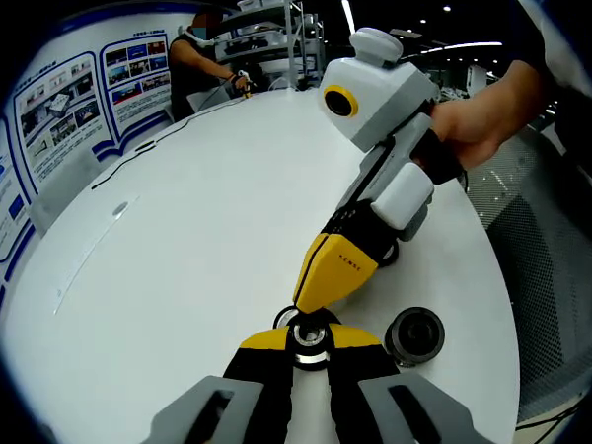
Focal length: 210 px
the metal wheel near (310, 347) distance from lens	11.3 cm
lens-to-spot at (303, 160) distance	33.7 cm
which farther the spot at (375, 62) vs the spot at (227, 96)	The spot at (227, 96)
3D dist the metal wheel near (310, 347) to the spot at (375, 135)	14.9 cm
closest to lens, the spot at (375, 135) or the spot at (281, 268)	The spot at (375, 135)
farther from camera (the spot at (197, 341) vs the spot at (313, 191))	The spot at (313, 191)
